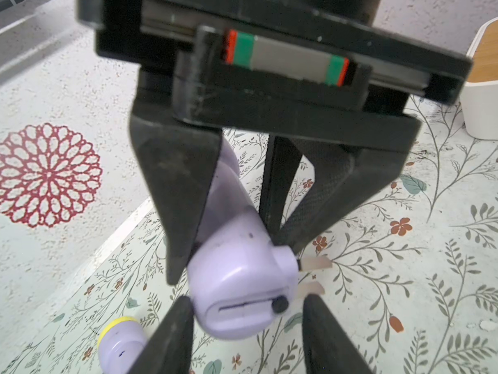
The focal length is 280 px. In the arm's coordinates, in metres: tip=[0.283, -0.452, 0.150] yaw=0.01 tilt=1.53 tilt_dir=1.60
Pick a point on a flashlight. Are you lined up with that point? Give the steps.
Flashlight: at (233, 249)
Where the gripper would land if lowered straight down: (253, 307)
Gap right in the image ~ 0.003 m
Gap up in the image ~ 0.008 m
Image right, in the arm's axes = (cos(yaw), sin(yaw)) = (cos(0.01), sin(0.01)) = (1.000, 0.010)
Image up, in the arm's axes = (-sin(yaw), cos(yaw)) = (-0.010, 1.000)
Move = gap right * image right + gap up * image up = 0.003 * (1.000, 0.010) + 0.008 * (-0.010, 1.000) = (0.003, 0.008) m
Target = tip + move = (0.283, -0.452) + (0.003, 0.008) = (0.286, -0.444) m
Distance to move = sqrt(0.003**2 + 0.008**2) = 0.009 m
Lined up (within 0.02 m)? 0.009 < 0.02, so yes
